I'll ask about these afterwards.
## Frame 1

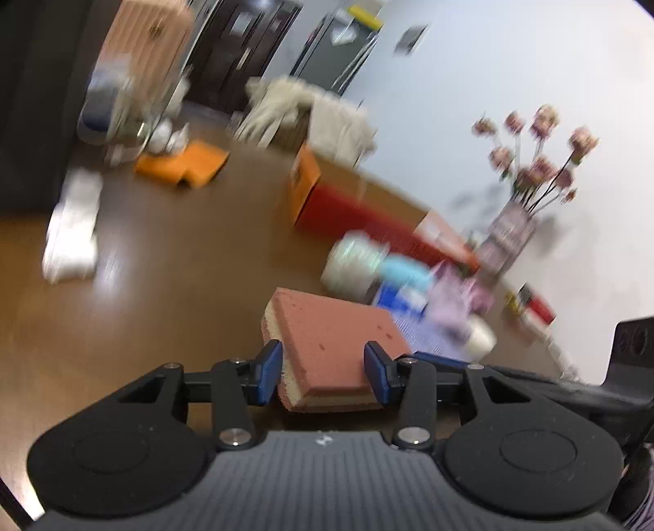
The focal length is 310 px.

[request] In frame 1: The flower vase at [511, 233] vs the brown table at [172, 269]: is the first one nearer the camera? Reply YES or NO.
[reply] NO
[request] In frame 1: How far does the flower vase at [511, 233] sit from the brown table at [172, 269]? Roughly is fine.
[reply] about 37 in
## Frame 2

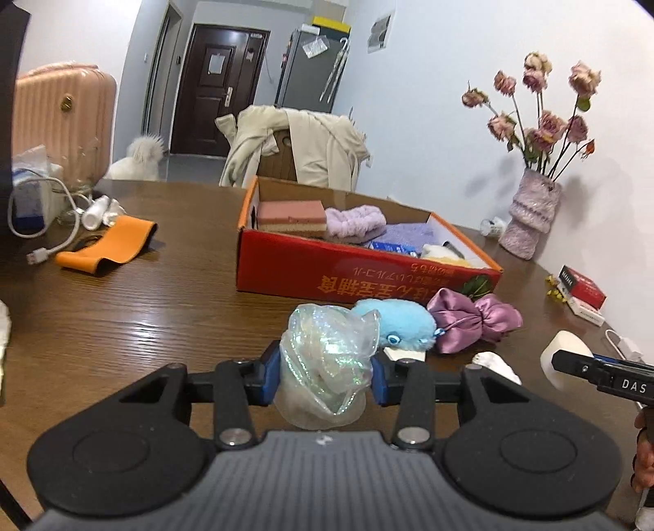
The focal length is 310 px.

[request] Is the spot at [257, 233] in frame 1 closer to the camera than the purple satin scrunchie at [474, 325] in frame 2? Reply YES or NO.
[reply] NO
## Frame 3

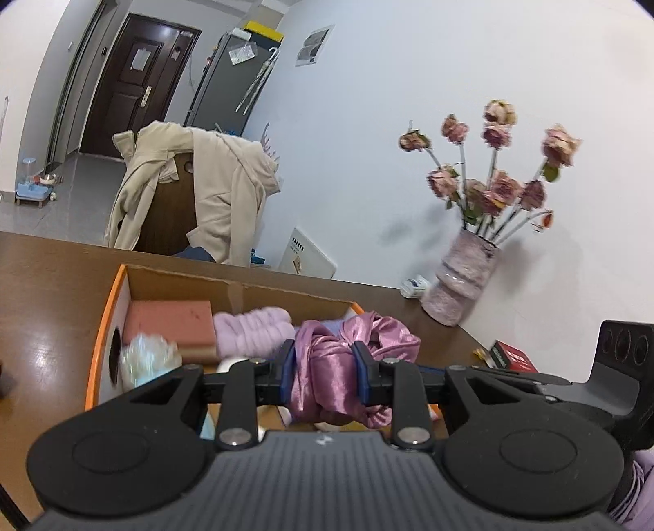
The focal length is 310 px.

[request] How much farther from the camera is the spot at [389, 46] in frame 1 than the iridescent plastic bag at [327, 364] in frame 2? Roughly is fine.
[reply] 79 in
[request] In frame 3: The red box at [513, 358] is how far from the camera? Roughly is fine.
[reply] about 22 in
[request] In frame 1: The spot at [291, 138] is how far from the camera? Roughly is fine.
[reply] about 45 in
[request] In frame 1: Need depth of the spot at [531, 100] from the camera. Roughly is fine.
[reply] about 35 in
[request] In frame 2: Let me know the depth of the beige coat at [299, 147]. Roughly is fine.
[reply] about 43 in
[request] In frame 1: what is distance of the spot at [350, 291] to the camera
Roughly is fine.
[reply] about 13 in
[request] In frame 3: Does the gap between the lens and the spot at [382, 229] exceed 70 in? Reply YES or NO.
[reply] NO
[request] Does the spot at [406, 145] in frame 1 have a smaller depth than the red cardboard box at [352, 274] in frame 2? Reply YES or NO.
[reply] NO
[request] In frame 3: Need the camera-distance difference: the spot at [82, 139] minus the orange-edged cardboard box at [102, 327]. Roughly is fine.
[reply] about 107 in
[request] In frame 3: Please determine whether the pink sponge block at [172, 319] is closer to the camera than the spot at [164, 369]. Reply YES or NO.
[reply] NO
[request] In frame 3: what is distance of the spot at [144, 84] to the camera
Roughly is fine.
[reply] about 120 in
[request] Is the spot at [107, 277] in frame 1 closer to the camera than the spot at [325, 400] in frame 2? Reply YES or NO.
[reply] NO
